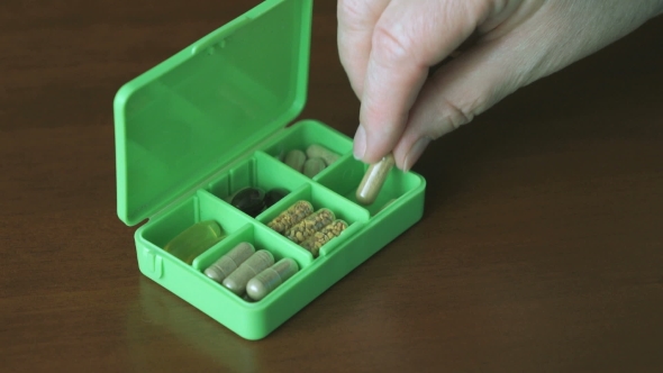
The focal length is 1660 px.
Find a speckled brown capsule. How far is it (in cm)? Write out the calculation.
Position in the image: (309, 226)
Edge pixels: (288, 238), (333, 212)
Span in the image = √((333 − 288)² + (238 − 212)²) = 52 px
True span ≈ 1.6 cm
Depth = focal length × true span / span in the image = 1660 × 1.6 / 52 = 51.1 cm
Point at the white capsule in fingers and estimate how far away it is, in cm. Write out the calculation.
Position in the image: (374, 180)
Edge pixels: (360, 202), (391, 154)
Span in the image = √((391 − 360)² + (202 − 154)²) = 57 px
True span ≈ 1.9 cm
Depth = focal length × true span / span in the image = 1660 × 1.9 / 57 = 55.3 cm
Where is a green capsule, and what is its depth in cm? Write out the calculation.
Position in the image: (196, 240)
Edge pixels: (171, 253), (220, 227)
Span in the image = √((220 − 171)² + (253 − 227)²) = 55 px
True span ≈ 1.7 cm
Depth = focal length × true span / span in the image = 1660 × 1.7 / 55 = 51.3 cm
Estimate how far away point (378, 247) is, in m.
0.517
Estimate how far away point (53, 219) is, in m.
0.523
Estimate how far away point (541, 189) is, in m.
0.545
